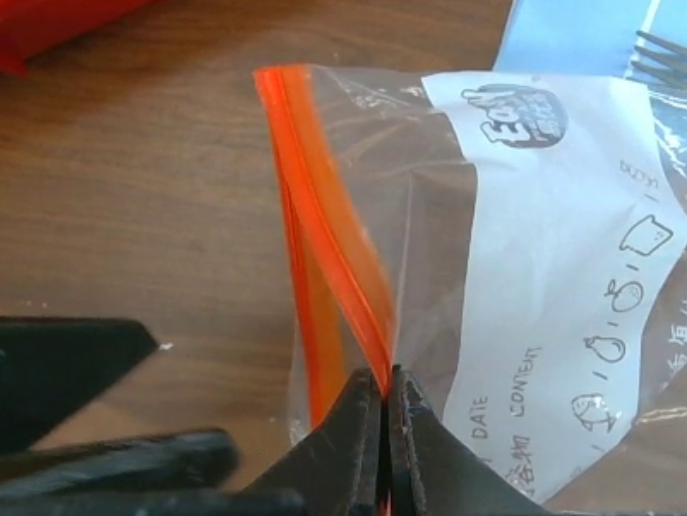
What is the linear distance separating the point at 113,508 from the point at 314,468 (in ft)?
0.191

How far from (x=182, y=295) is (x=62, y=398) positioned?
0.475 feet

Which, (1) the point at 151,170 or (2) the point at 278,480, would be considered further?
(1) the point at 151,170

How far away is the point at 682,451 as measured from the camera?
0.284m

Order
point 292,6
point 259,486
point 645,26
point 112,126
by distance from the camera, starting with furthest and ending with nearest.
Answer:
point 112,126, point 292,6, point 645,26, point 259,486

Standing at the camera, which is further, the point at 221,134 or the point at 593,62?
the point at 221,134

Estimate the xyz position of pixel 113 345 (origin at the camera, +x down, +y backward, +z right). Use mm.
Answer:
(27, -208, -69)

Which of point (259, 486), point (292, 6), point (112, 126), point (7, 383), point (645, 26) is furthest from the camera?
point (112, 126)

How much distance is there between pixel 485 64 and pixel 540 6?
1.33 inches

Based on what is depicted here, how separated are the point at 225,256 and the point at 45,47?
14.2 cm

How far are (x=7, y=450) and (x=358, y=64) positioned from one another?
8.71 inches

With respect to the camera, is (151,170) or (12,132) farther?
(12,132)

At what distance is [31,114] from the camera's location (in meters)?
0.373

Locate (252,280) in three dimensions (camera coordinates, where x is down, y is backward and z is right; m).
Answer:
(0.011, -0.337, -0.044)

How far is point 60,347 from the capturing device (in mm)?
199

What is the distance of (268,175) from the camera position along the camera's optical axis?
1.103 ft

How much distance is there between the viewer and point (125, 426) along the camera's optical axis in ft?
1.159

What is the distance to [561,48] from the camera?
29.5 centimetres

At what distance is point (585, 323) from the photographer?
218 mm

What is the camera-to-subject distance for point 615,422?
0.770 feet

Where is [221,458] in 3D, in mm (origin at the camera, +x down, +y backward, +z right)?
(48, -162, -29)

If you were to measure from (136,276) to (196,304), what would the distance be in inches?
1.43

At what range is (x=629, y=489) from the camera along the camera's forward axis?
28.6 centimetres
